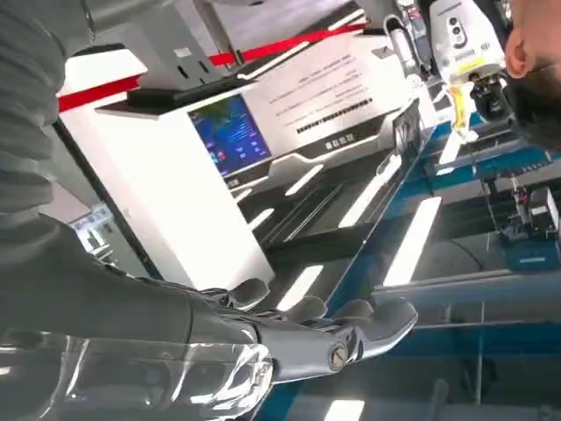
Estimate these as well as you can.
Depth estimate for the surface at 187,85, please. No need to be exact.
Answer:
124 centimetres
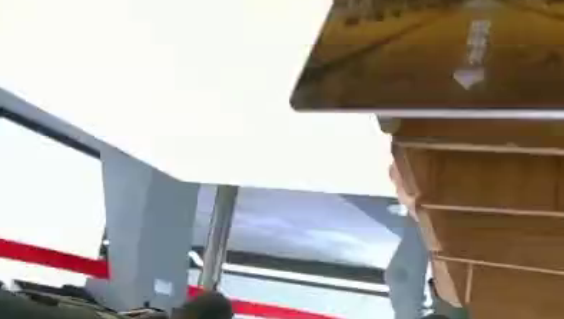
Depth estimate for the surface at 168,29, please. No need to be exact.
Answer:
35 centimetres
